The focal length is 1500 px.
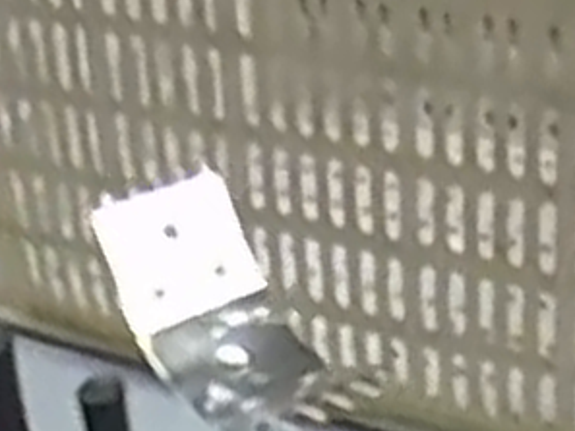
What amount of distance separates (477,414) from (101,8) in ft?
0.817

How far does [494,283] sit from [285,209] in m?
0.101

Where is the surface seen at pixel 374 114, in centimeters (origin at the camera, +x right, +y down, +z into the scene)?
(3.7, -4.2, 63.2)

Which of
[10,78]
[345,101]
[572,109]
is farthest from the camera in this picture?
[10,78]

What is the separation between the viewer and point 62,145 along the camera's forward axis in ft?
2.365

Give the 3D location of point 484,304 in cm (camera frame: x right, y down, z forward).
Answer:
(8.6, 3.9, 65.1)

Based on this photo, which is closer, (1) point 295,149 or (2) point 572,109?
(2) point 572,109

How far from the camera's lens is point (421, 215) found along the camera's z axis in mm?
644

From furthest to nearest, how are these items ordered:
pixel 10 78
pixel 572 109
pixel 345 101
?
1. pixel 10 78
2. pixel 345 101
3. pixel 572 109

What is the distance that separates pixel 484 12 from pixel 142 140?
197mm

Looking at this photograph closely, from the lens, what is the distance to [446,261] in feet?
2.132

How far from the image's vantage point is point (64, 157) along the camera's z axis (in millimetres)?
724

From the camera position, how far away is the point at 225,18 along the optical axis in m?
0.644

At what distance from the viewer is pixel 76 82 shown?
2.288 feet

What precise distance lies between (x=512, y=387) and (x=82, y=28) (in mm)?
252

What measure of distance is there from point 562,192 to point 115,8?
8.43 inches

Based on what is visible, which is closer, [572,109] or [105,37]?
[572,109]

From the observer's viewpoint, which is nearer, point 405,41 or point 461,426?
point 405,41

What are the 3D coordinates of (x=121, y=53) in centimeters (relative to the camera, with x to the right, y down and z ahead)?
(-7.5, -7.3, 67.8)

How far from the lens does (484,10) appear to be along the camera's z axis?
569mm

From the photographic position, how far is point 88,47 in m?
0.684

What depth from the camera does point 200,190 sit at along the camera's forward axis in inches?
19.43

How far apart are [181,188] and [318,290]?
211 millimetres
